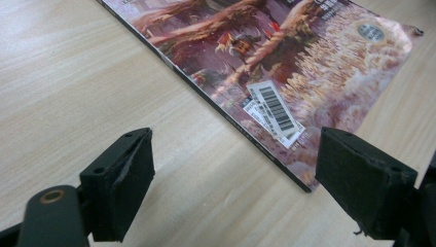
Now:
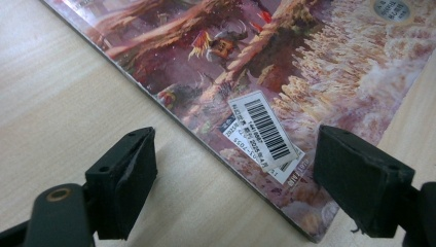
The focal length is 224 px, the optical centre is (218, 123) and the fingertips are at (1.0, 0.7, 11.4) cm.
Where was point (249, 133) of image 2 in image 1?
[262, 110]
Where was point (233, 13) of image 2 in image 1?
[250, 21]
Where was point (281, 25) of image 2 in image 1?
[287, 34]
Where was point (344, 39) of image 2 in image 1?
[335, 50]
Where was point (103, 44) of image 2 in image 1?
[146, 33]
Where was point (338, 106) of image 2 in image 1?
[330, 98]
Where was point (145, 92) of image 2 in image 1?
[181, 73]
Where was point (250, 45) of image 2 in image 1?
[263, 47]
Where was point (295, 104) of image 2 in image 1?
[297, 93]
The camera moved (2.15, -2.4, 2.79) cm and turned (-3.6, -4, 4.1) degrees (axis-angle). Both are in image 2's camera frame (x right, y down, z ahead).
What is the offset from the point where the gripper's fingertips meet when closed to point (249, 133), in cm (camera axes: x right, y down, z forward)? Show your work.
In image 1: (262, 110)
Lens distortion: small
Without the rotation = (262, 110) rotated by (3.6, 4, -4.1) degrees = (277, 92)
Parallax in y = 92 - 133 = -41 px
Pixels from centre = 92 - 123 = -31 px
Depth = (focal length * move down - pixels from centre * move ahead) / parallax = (224 * (-2.4) - (-31) * 2.79) / (-41) = (-537.6 - (-86.49)) / (-41) = -451.11 / (-41) = 11.0 cm
Right of the camera = (x - centre x) * depth / focal length = (249 - 218) * 11.0 / 224 = 1.5 cm
Down from the camera = (y - centre y) * depth / focal length = (133 - 123) * 11.0 / 224 = 0.5 cm
From the fingertips = (right, down, depth) - fingertips = (1.5, 0.5, 11.0) - (1.0, 0.7, 11.4) = (0.5, -0.2, -0.4) cm
Between the fingers? yes
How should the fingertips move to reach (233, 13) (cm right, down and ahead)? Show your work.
In image 1: (250, 21)
Lens distortion: small
Without the rotation = (250, 21) rotated by (3.6, 4, -4.1) degrees = (259, -1)
Parallax in x = 259 - 233 = 26 px
Pixels from centre = 259 - 218 = 41 px
Depth = (focal length * move right - pixels from centre * move ahead) / parallax = (224 * 2.15 - 41 * 2.79) / 26 = (481.6 - 114.39) / 26 = 367.21 / 26 = 14.1 cm
Right of the camera = (x - centre x) * depth / focal length = (233 - 218) * 14.1 / 224 = 0.9 cm
Down from the camera = (y - centre y) * depth / focal length = (13 - 123) * 14.1 / 224 = -6.9 cm
From the fingertips = (right, down, depth) - fingertips = (0.9, -6.9, 14.1) - (1.0, 0.7, 11.4) = (-0.1, -7.6, 2.7) cm
Between the fingers? no
